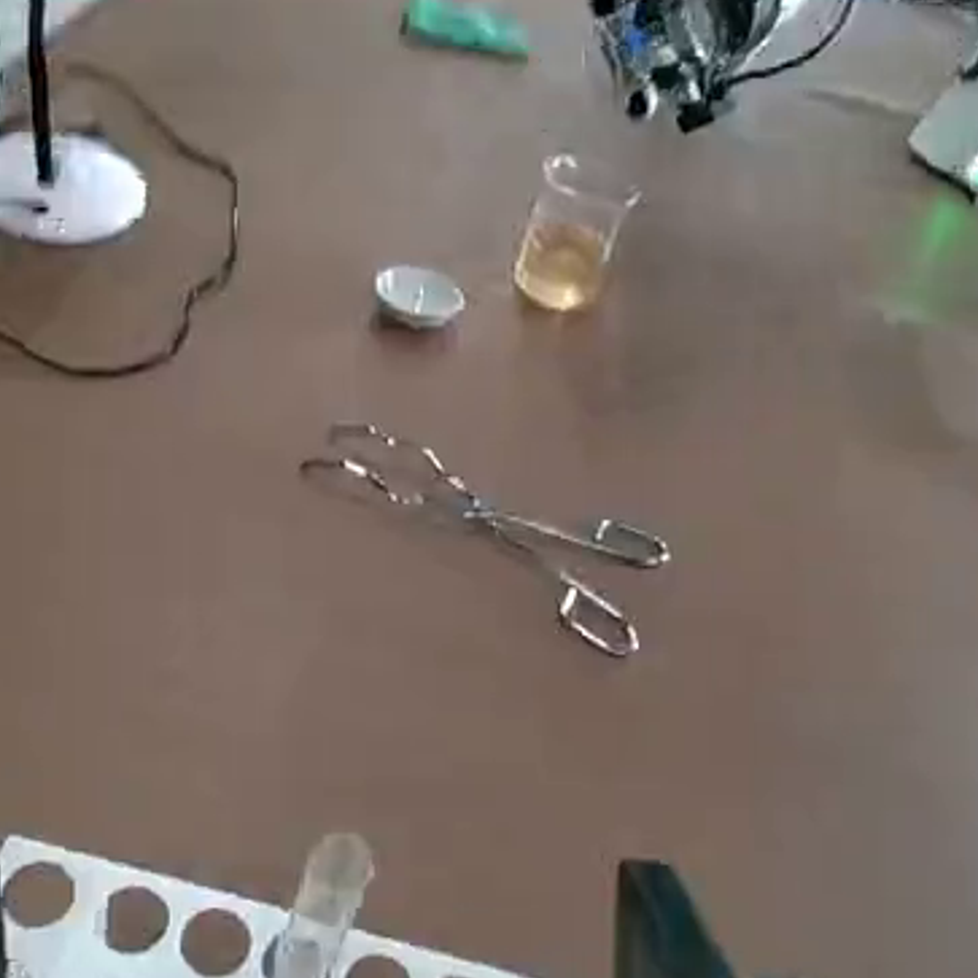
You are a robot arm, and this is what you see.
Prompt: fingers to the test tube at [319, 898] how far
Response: The distance separating the test tube at [319, 898] from the fingertips is 6.4 inches.

